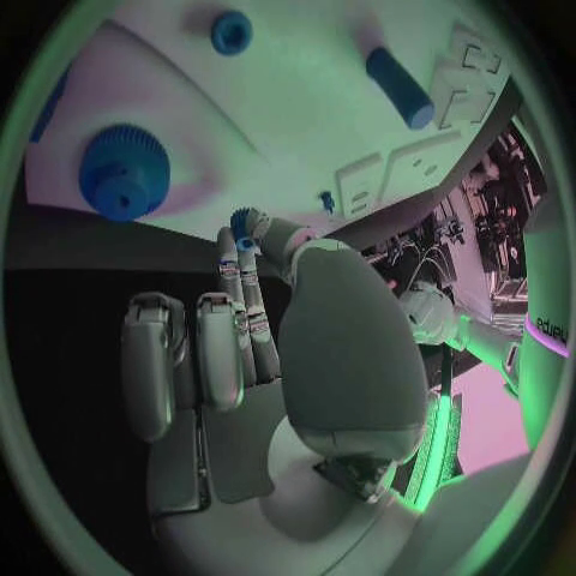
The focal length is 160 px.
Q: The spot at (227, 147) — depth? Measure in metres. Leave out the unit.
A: 0.089
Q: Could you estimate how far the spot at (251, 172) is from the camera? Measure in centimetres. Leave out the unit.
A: 11.8
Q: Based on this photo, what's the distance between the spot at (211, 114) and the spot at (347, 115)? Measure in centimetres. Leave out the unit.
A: 9.0
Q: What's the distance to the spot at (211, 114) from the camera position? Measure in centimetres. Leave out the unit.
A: 6.5
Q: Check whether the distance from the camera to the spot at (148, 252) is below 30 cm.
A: Yep
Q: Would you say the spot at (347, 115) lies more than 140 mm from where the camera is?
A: Nope
